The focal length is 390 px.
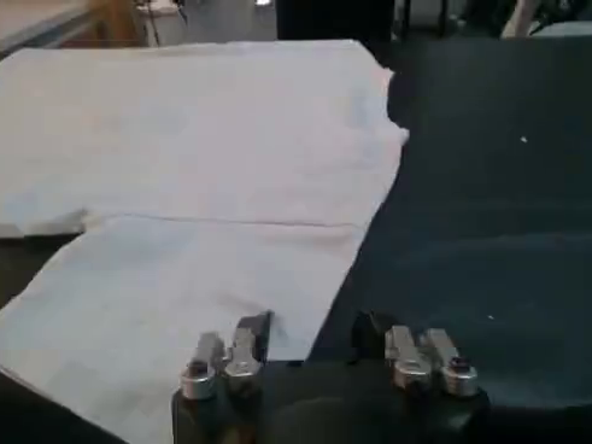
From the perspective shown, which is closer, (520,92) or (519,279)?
(519,279)

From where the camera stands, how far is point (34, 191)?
1.134ft

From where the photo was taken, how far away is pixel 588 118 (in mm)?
371

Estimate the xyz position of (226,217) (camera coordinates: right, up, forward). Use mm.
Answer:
(-54, 3, 306)

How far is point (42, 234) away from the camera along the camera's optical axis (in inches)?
12.21

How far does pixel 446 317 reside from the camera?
223mm

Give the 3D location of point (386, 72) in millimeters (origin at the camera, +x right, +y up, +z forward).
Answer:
(111, 182, 484)

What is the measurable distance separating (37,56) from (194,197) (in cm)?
51.1

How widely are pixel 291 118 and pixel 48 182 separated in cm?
24.0

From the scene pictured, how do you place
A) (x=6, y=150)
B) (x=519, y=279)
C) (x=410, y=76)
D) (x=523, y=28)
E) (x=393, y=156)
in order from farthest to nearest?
(x=523, y=28) → (x=410, y=76) → (x=6, y=150) → (x=393, y=156) → (x=519, y=279)

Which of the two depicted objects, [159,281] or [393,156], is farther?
[393,156]

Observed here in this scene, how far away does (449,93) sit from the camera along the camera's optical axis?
0.428 meters

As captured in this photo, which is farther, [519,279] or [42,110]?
[42,110]

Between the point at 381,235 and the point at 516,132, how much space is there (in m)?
0.191

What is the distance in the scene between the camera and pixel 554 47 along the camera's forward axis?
0.506m

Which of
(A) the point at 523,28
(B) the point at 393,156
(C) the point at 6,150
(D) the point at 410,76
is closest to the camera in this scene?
(B) the point at 393,156

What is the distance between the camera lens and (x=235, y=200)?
12.65 inches

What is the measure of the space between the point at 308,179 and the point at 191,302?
0.145 metres

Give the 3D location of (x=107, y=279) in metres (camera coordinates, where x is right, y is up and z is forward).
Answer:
(-0.127, -0.039, 0.265)

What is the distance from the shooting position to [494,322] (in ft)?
0.714

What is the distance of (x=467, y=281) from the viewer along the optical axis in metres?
0.239

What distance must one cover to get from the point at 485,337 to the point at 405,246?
2.98 inches

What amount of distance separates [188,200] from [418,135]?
217 millimetres
